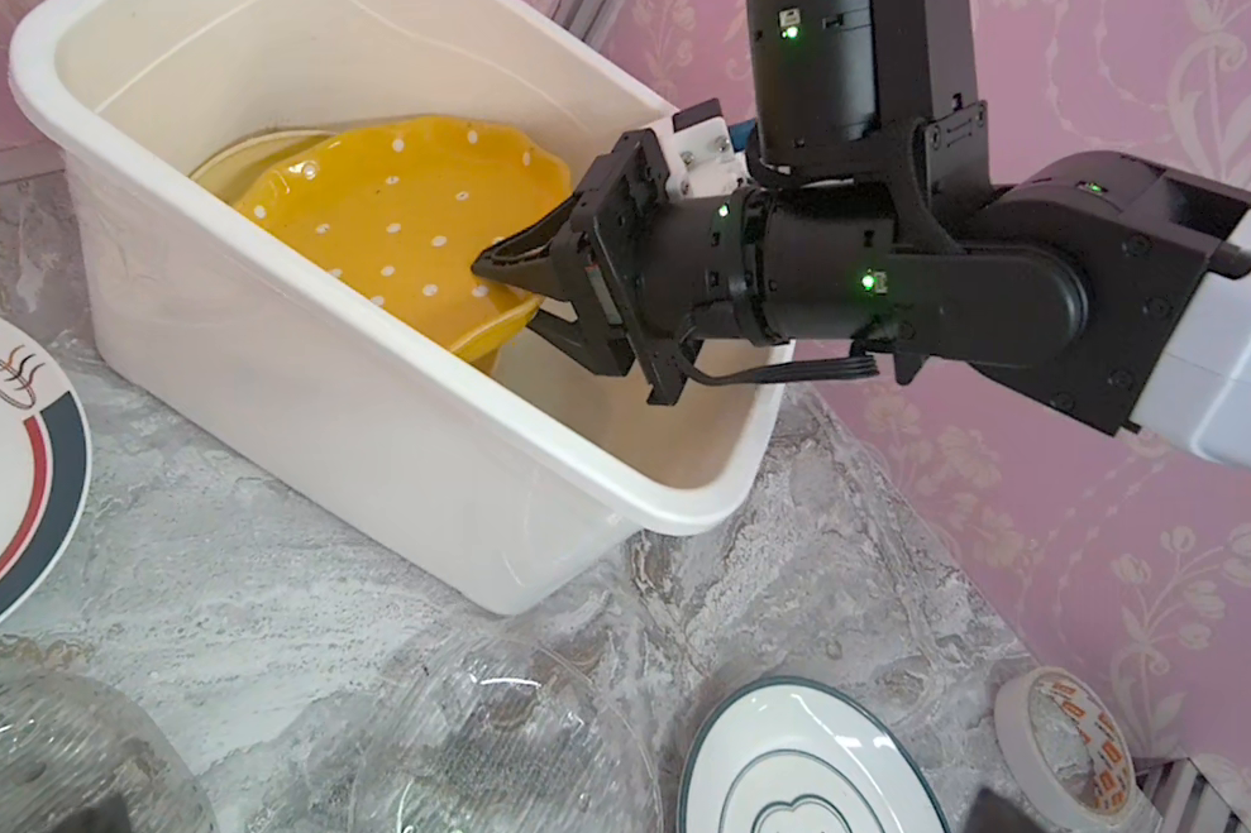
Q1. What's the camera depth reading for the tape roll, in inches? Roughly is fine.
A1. 21 in

